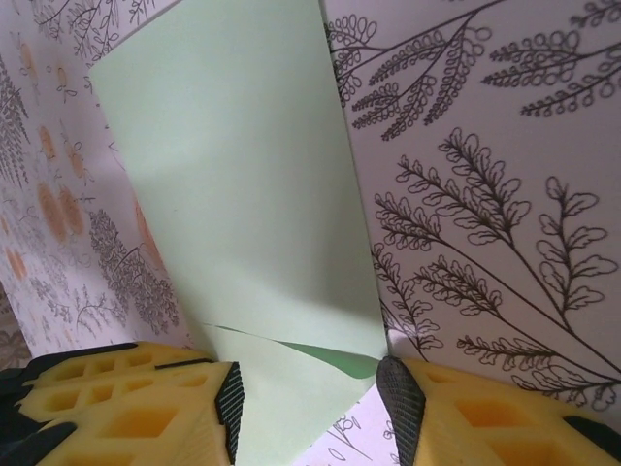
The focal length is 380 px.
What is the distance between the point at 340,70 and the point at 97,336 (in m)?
0.269

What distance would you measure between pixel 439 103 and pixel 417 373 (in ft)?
0.179

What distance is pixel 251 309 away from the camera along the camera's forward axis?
0.415 ft

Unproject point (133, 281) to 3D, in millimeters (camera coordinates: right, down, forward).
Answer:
(-90, 24, 188)

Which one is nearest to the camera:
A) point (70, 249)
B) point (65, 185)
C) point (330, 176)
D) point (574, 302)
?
point (574, 302)

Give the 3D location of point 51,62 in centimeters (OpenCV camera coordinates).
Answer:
(-12.0, -7.8, 17.2)

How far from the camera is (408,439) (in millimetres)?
85

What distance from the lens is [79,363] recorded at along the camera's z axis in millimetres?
149

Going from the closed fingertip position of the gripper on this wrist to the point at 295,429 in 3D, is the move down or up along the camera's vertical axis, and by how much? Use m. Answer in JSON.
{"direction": "down", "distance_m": 0.033}

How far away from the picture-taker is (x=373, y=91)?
75mm

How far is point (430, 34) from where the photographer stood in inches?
2.54

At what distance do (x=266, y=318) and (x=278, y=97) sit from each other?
69 millimetres

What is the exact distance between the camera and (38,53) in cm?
17.9

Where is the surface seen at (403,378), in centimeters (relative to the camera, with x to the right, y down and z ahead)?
(2.0, 3.2, 8.4)

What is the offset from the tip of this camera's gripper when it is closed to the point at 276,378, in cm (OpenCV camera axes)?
(-1.4, 1.4, 3.7)

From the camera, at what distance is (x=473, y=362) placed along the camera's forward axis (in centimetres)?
7.8

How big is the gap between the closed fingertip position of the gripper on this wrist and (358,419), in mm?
26

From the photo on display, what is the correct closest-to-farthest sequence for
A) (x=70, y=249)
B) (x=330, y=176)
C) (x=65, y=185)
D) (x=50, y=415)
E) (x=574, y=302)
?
(x=574, y=302)
(x=330, y=176)
(x=50, y=415)
(x=65, y=185)
(x=70, y=249)

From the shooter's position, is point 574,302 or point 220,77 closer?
point 574,302

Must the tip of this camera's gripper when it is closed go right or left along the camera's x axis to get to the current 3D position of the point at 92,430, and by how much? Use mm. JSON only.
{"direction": "left", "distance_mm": 37}

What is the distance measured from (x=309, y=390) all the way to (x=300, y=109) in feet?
0.278

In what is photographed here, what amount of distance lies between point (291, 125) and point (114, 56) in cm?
8.8

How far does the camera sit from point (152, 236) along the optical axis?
0.521 feet

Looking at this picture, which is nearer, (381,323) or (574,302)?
(574,302)

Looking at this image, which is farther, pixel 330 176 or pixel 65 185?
pixel 65 185

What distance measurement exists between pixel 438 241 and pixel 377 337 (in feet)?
0.103

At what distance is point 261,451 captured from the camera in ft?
0.507
